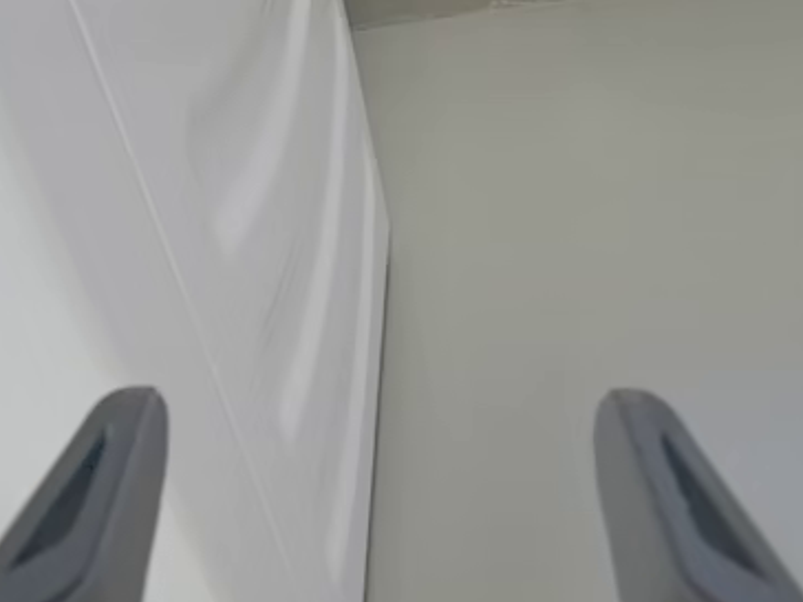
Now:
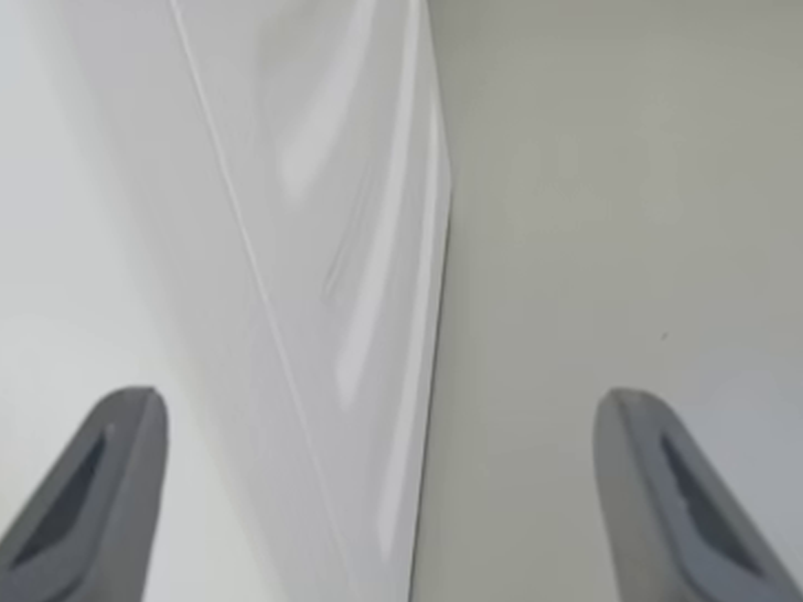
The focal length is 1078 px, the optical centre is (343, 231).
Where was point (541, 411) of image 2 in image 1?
[482, 436]
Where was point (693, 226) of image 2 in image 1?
[619, 254]
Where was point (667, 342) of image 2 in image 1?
[597, 365]
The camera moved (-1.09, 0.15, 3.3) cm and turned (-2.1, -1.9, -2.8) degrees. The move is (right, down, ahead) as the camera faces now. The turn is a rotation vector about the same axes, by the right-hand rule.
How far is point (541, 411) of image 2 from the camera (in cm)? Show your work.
Match in image 1: (482, 436)
Lens distortion: small
With the camera's turn undone = (482, 436) rotated by (2.1, 1.9, 2.8) degrees = (508, 404)
Shift in x = 508 − 541 = -33 px
Pixels from centre = 508 − 343 = 165 px
Depth = (focal length × move right − pixels from centre × move ahead) / shift = (1078 × (-1.09) − 165 × 3.3) / (-33) = (-1175.02 − 544.5) / (-33) = -1719.52 / (-33) = 52.1 cm
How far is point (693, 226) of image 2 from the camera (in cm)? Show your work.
Match in image 1: (619, 254)
Lens distortion: small
With the camera's turn undone = (619, 254) rotated by (2.1, 1.9, 2.8) degrees = (657, 229)
Shift in x = 657 − 693 = -36 px
Pixels from centre = 657 − 343 = 314 px
Depth = (focal length × move right − pixels from centre × move ahead) / shift = (1078 × (-1.09) − 314 × 3.3) / (-36) = (-1175.02 − 1036.2) / (-36) = -2211.22 / (-36) = 61.4 cm
